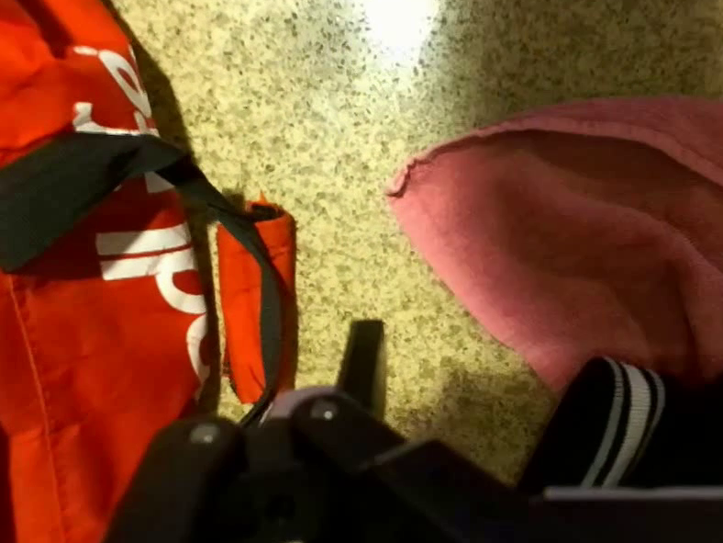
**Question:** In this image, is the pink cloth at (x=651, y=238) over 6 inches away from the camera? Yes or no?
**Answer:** yes

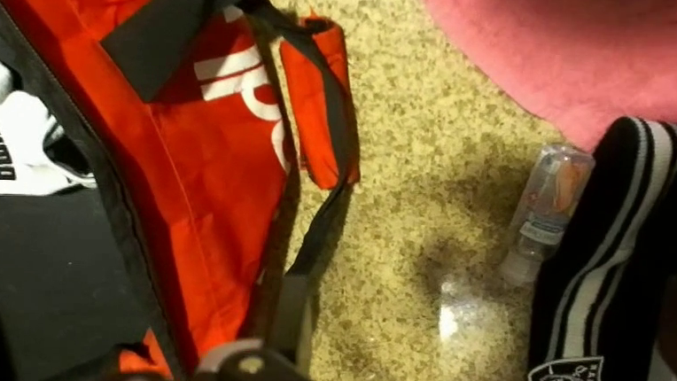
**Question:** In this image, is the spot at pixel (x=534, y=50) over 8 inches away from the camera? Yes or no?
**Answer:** yes

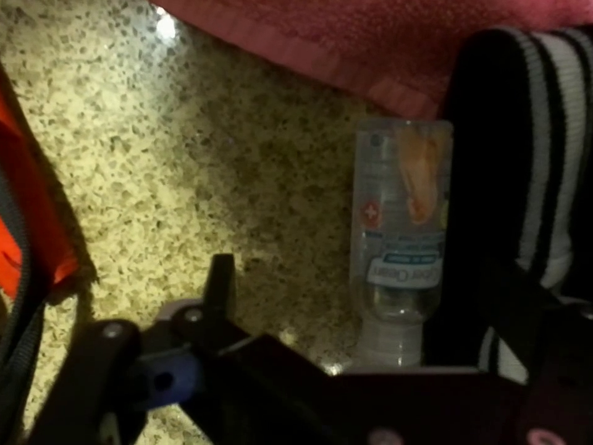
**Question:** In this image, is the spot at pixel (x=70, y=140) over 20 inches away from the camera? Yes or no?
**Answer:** no

